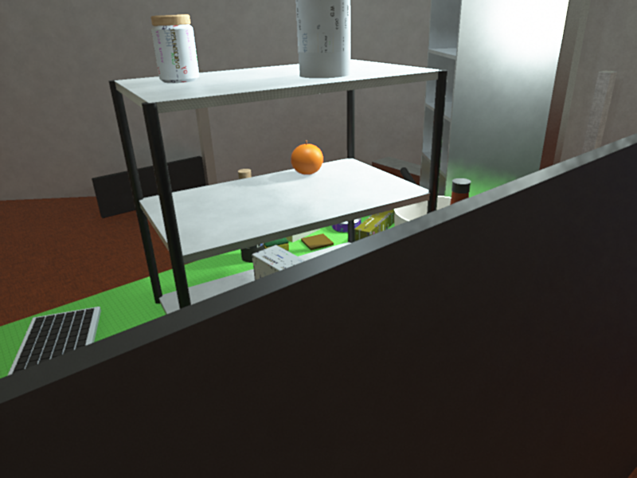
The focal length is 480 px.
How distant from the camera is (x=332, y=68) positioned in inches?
30.93

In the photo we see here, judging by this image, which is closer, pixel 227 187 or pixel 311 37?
pixel 311 37

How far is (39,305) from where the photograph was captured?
2.248 metres

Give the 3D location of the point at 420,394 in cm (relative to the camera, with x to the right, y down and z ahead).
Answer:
(9.9, 15.0, 46.3)

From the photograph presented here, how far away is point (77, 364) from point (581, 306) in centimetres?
63.9

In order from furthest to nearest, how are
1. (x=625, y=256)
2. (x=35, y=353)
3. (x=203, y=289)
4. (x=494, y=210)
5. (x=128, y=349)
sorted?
(x=203, y=289) → (x=35, y=353) → (x=625, y=256) → (x=494, y=210) → (x=128, y=349)

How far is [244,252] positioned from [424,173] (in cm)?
66.1

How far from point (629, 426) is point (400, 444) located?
37.40 inches

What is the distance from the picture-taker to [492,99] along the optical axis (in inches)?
47.21

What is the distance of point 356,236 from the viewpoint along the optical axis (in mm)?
1282

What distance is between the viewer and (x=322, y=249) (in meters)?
1.230

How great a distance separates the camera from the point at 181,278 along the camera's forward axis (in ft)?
2.387

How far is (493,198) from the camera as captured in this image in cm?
43.6

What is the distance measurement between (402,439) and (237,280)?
69.3 cm

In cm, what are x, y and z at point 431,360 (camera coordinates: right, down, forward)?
(10.6, 11.5, 45.4)

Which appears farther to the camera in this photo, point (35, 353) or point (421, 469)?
point (35, 353)

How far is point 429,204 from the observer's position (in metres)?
0.942
